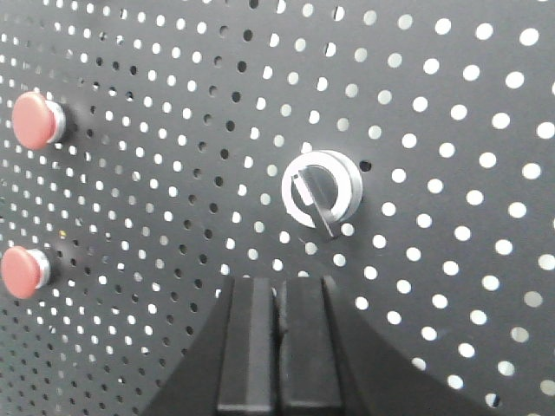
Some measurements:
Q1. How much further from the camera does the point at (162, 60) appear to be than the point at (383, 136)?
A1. 6.2 cm.

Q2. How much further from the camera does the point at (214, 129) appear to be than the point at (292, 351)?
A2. 16.5 cm.

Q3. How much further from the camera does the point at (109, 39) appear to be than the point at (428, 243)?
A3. 8.8 cm.

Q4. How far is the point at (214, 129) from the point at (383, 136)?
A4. 10.0 cm.

